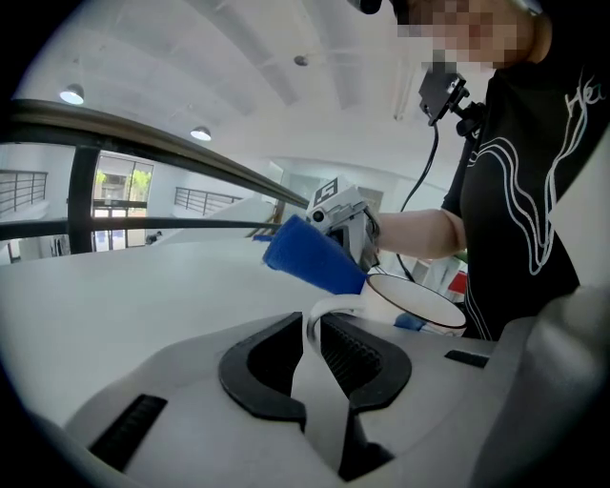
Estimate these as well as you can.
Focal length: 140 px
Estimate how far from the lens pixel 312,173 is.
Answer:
around 175 in
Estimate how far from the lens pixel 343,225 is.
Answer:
around 8 in
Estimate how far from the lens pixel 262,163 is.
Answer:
around 155 in
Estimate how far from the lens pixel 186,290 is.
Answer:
around 6 in
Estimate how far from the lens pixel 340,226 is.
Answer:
around 8 in
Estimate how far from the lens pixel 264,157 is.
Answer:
around 138 in
